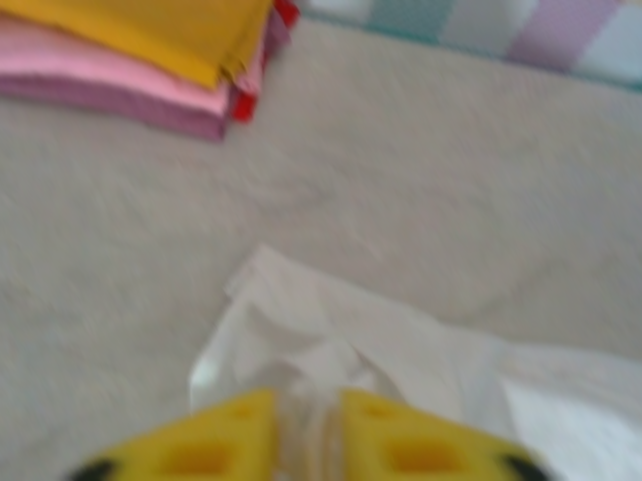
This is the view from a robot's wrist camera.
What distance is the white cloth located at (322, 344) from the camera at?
roughly 289 mm

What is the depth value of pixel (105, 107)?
roughly 347 mm

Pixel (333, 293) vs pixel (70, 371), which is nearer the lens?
pixel (70, 371)

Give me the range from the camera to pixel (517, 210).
roughly 405 mm

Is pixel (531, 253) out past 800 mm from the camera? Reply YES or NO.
NO

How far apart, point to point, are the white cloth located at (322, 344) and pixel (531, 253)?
roughly 207 mm

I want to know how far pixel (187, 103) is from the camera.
roughly 335 mm

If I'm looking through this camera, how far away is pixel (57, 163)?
roughly 326 mm

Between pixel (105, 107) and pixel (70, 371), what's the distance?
roughly 205 mm

